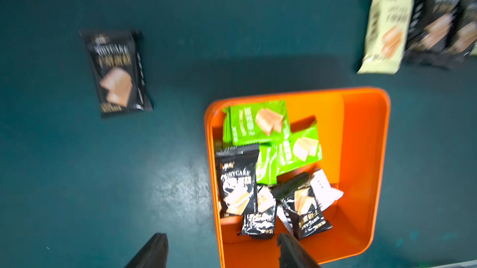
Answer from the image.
Input: Swinging the camera right or left: which one points it more at the storage box at pixel column 350, row 113?
Output: Right
Input: In the camera image, the pale yellow packet at pixel column 391, row 5 is present on which side of the small black packet at pixel column 258, row 224: left or right?
Output: Right
Input: Looking from the camera, on which side of the pale yellow packet at pixel column 391, row 5 would you fail to find the small black packet at pixel column 258, row 224, left or right?
Output: Right
